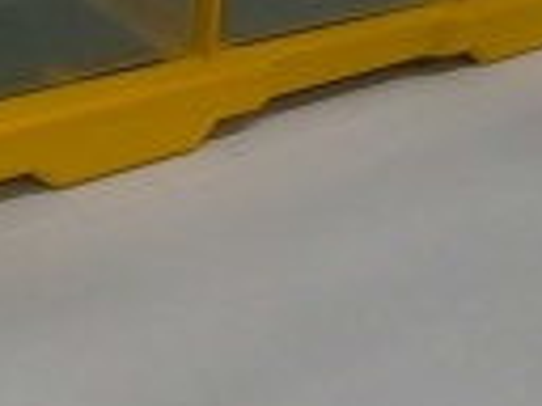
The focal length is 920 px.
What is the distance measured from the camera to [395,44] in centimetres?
33.7

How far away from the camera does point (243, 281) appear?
9.28 inches

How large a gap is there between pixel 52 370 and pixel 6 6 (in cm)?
9.7

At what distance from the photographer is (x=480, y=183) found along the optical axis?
29.5 cm

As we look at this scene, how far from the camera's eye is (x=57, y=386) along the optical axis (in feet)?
0.637

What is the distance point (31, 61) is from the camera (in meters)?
0.249

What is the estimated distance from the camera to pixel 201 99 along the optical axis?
0.921 feet

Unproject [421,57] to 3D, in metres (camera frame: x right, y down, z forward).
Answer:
(0.059, -0.057, 0.376)

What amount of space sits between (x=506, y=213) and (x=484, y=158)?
0.110ft

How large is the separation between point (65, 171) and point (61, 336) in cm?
6.5

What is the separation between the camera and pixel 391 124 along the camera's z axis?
323mm

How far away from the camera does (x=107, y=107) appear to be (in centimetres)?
25.9

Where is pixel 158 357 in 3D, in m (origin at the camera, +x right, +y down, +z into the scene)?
(-0.026, 0.035, 0.207)

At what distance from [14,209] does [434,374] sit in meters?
0.121

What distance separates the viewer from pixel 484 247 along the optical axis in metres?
0.264

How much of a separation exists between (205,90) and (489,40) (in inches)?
5.51

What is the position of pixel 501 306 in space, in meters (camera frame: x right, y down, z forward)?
(0.059, 0.027, 0.239)
